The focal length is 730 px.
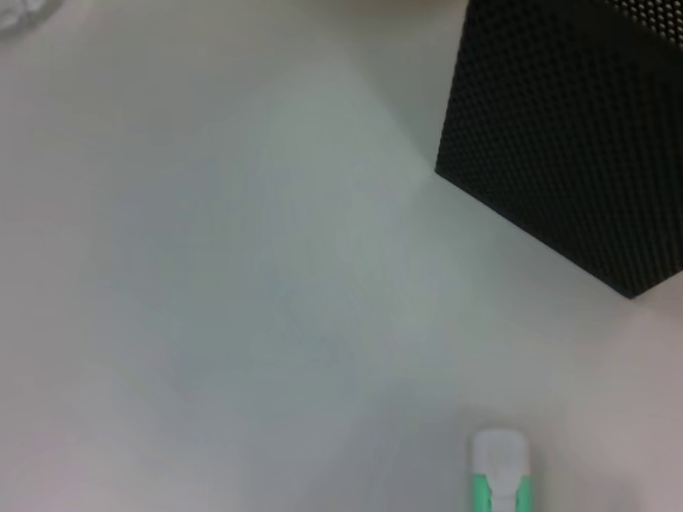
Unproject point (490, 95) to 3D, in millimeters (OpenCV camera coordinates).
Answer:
(33, -36, 163)

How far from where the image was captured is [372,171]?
0.23 meters

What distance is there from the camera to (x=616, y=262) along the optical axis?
0.647 feet

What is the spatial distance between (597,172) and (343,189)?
87 millimetres

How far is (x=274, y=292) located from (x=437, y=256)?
0.166 ft

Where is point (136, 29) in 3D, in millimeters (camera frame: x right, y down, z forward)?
(-68, -76, 247)

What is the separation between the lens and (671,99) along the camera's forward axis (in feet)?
0.41

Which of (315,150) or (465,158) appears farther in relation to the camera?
(315,150)

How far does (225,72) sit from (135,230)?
0.196ft

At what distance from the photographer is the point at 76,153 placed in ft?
0.78

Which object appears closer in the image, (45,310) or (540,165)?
(540,165)

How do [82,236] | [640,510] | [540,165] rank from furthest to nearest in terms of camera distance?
[82,236]
[640,510]
[540,165]

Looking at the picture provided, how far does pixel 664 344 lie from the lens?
8.34 inches

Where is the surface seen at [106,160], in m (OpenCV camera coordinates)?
(-0.075, -0.031, 0.235)

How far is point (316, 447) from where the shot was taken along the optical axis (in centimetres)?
21.0

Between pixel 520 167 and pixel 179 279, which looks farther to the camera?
pixel 179 279

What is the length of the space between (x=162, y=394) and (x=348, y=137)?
97mm

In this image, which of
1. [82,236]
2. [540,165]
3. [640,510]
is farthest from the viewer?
[82,236]

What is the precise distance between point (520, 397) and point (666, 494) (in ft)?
0.15

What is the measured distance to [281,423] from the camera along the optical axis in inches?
8.34

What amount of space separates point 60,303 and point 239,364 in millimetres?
58

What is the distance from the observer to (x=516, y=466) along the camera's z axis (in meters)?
0.20

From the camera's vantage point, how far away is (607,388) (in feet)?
0.69
